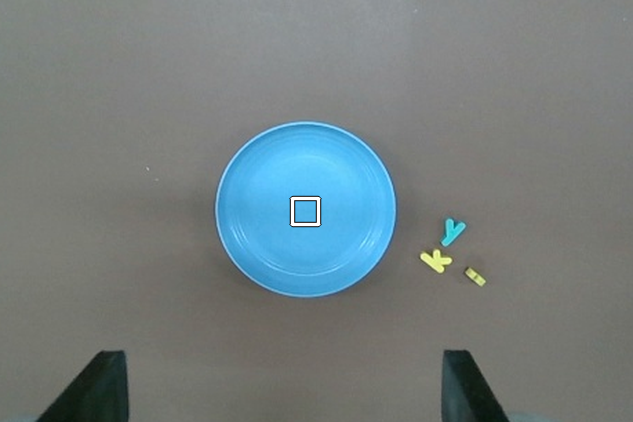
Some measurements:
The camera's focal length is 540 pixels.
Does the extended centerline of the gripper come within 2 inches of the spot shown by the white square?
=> Yes
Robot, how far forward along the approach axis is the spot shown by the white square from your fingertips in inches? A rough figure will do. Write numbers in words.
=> Seventeen inches
